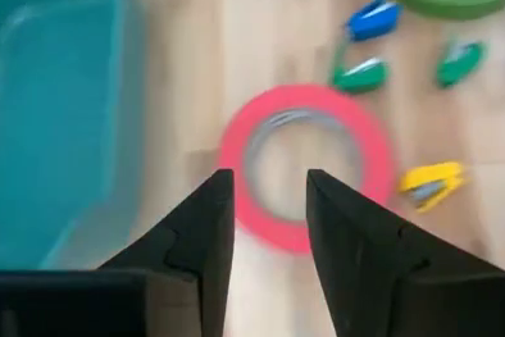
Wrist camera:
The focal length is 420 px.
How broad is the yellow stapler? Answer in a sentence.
The breadth of the yellow stapler is about 2.5 centimetres.

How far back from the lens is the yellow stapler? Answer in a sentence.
Seen from the camera, the yellow stapler lies at a depth of 27.3 centimetres.

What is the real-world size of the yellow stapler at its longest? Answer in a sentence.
The true length of the yellow stapler, not its pixel size, is 3.7 centimetres.

